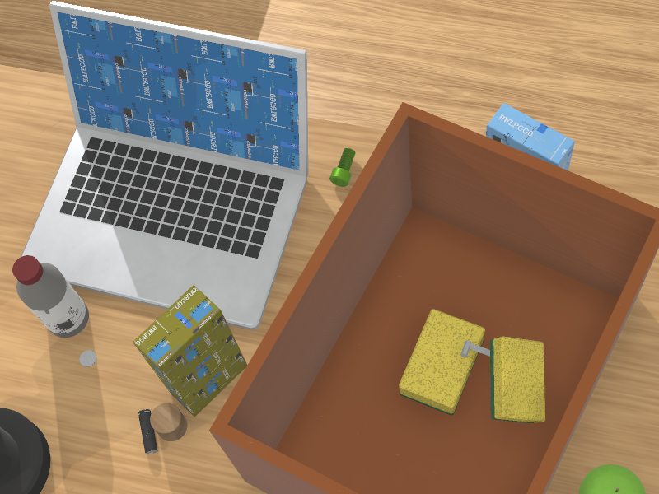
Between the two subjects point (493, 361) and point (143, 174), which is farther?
point (143, 174)

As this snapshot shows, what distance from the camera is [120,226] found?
4.557ft

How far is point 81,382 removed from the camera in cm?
132.2

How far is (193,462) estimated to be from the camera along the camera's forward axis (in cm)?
127.0

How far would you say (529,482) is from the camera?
4.021ft

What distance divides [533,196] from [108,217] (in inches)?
20.97

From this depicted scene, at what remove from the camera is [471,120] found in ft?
7.270

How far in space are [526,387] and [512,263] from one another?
17.3 centimetres

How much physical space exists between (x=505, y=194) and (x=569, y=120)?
103.2 cm

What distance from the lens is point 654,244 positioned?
1.095 meters

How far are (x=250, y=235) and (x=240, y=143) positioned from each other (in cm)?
11.6

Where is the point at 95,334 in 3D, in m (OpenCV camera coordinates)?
(-0.281, 0.105, 1.345)

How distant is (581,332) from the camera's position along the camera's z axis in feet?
4.235

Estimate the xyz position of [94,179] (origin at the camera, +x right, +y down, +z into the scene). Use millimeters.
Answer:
(-298, -85, 1419)

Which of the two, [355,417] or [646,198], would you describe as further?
[646,198]

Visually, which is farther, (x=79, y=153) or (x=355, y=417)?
(x=79, y=153)

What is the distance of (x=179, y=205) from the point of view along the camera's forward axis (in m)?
1.393
